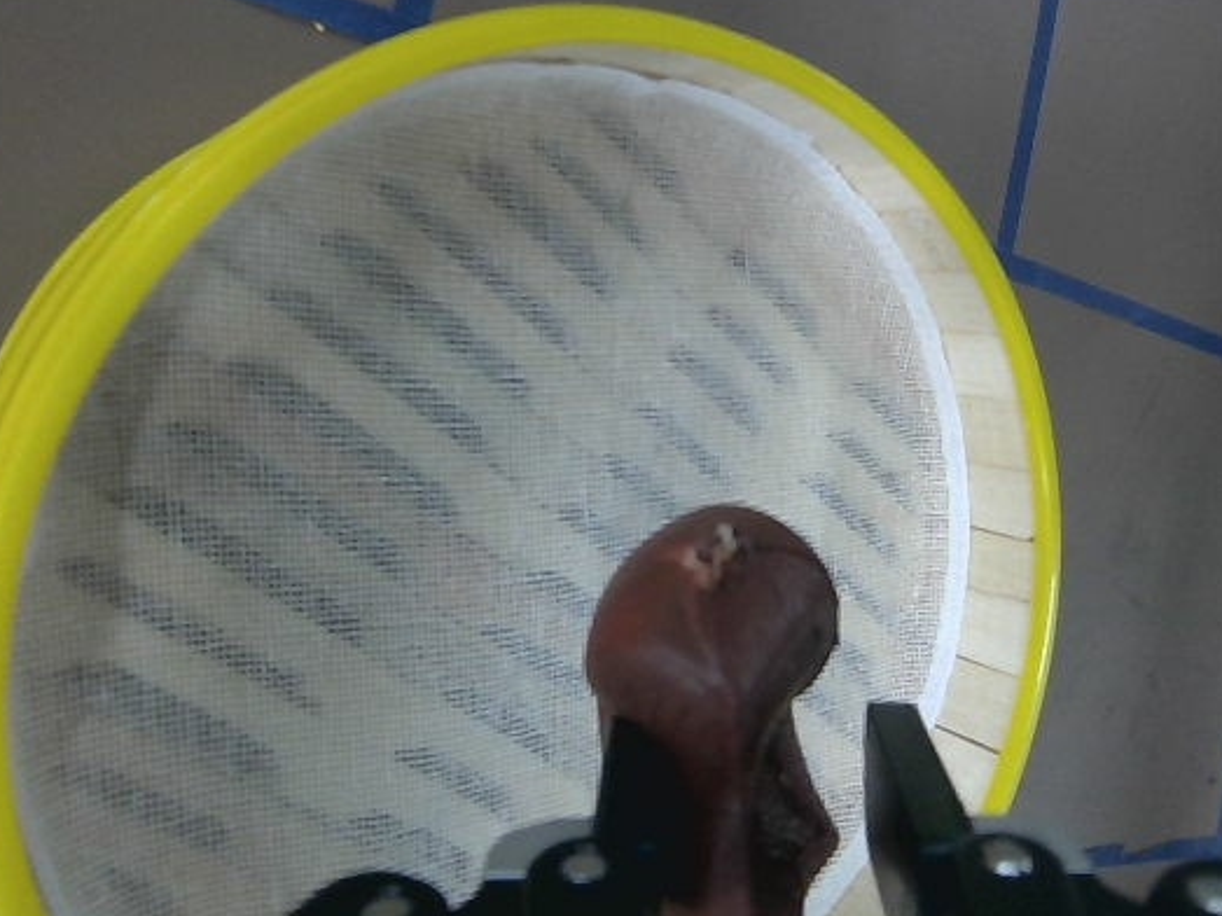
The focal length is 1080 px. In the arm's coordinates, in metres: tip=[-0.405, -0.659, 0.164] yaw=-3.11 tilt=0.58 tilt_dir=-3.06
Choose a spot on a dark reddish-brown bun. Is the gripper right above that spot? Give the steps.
Dark reddish-brown bun: at (711, 671)
Going straight down, the gripper lands at: (765, 770)
Gap right in the image ~ -0.018 m
Gap up in the image ~ 0.022 m
Image right, in the arm's axes = (cos(yaw), sin(yaw)) = (cos(-3.11), sin(-3.11)) = (-1.000, -0.032)
Image up, in the arm's axes = (-sin(yaw), cos(yaw)) = (0.032, -1.000)
Move = gap right * image right + gap up * image up = -0.018 * (-1.000, -0.032) + 0.022 * (0.032, -1.000) = (0.019, -0.021) m
New position = tip + move = (-0.405, -0.659) + (0.019, -0.021) = (-0.386, -0.680) m
Length of the move = sqrt(0.019**2 + (-0.021)**2) = 0.028 m
Lined up (within 0.02 m)? 0.028 >= 0.02, so no
